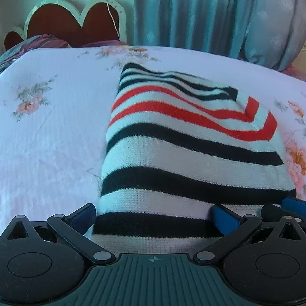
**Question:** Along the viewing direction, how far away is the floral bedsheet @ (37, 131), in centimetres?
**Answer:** Roughly 24.4cm

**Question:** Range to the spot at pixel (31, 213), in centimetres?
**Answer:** Roughly 16.5cm

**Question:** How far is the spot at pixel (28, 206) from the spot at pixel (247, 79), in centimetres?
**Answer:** Roughly 51.3cm

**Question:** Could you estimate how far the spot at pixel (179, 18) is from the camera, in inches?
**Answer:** Roughly 43.1in

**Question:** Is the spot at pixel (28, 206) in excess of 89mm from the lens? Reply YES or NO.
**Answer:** YES

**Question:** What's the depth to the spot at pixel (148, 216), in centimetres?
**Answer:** Roughly 12.4cm

